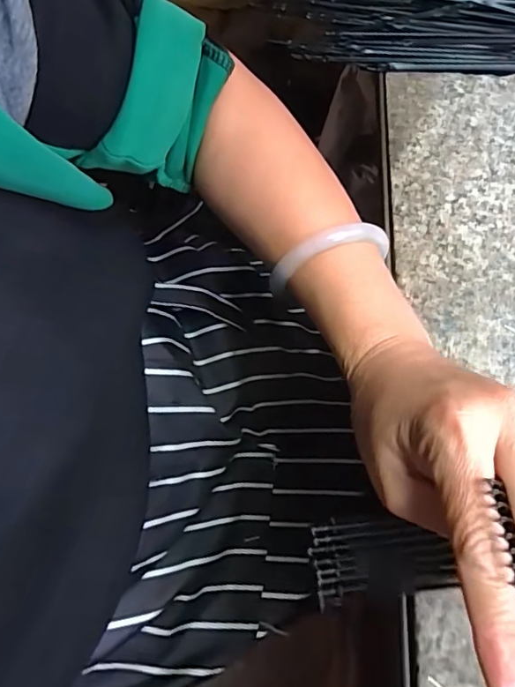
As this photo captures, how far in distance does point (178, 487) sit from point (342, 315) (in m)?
0.194

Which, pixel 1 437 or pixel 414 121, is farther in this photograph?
pixel 414 121

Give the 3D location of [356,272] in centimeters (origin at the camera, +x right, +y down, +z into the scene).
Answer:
(5.1, -3.8, 24.1)

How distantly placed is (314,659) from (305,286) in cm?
90.3

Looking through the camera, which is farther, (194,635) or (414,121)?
(194,635)

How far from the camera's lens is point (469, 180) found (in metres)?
0.301

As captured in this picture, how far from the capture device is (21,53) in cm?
20.1

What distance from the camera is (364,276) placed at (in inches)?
9.48

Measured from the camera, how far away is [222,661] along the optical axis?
1.371 feet

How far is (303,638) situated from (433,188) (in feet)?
2.986

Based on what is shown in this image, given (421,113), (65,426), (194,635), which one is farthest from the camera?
(194,635)

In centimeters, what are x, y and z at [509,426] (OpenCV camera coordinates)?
(8.9, 2.7, 16.7)

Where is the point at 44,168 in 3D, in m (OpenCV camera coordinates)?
(-0.094, -0.083, 0.238)

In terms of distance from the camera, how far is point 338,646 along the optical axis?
96.1cm

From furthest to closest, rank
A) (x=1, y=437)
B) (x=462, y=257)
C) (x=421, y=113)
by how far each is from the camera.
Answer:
(x=421, y=113)
(x=462, y=257)
(x=1, y=437)

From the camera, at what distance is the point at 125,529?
1.086 ft

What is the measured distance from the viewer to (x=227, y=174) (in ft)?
0.858

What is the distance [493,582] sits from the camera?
149 mm

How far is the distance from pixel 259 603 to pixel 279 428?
127 millimetres

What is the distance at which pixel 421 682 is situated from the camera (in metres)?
0.250

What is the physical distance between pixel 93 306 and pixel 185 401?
0.348 ft

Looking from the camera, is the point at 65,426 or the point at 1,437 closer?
the point at 1,437

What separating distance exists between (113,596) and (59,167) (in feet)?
0.780
